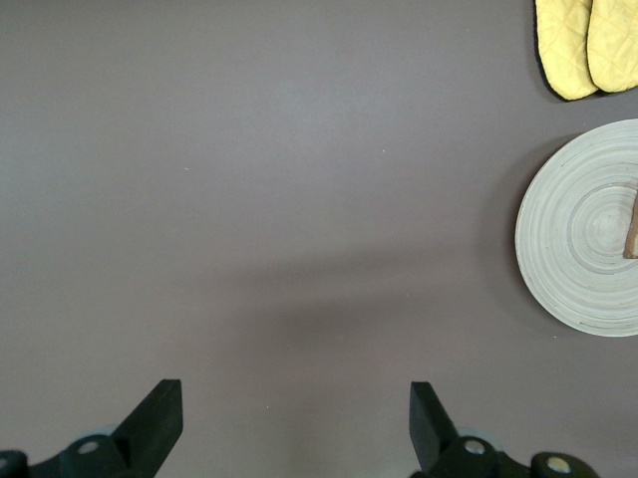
**How much distance separates the camera from pixel [233, 162] (centimetres)?**
54.2 cm

**Using depth, how far is pixel [253, 349] from the plate at [582, 228] (centimetres)? It may not be in the frame, in which case answer "missing".**
50.6 cm

**At which pixel can you see the mitts, and how far away, in centimetres? It may not be in the frame, in which case answer "missing".**
[588, 45], 49.0 cm

